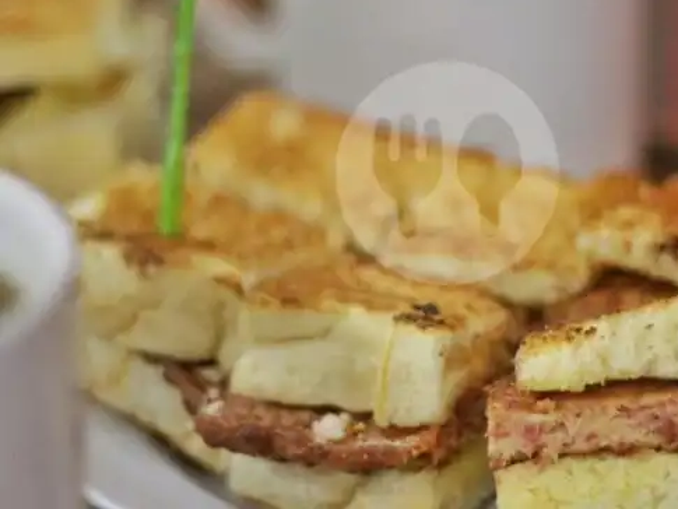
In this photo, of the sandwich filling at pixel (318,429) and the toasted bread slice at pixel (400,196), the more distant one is the toasted bread slice.
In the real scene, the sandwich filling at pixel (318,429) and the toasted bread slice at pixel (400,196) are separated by 0.084 m, point to point.
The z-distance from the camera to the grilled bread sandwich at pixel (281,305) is 0.435 m.
